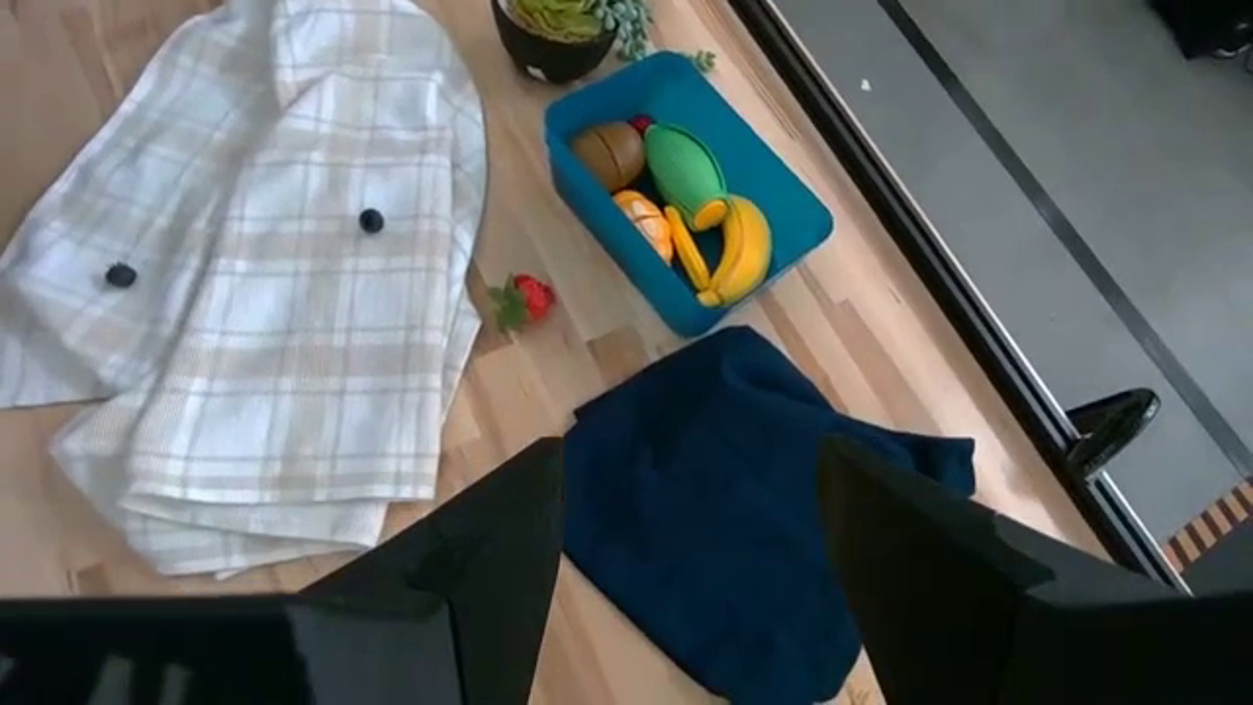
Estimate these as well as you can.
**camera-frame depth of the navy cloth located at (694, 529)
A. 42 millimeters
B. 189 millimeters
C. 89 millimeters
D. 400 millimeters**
D.

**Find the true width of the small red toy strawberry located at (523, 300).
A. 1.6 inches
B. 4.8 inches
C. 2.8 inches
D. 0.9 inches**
A.

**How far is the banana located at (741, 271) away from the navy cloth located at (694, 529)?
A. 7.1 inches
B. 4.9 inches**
A.

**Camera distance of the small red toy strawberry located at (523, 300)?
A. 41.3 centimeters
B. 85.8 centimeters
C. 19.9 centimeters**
A.

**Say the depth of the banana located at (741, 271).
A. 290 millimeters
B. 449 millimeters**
B.

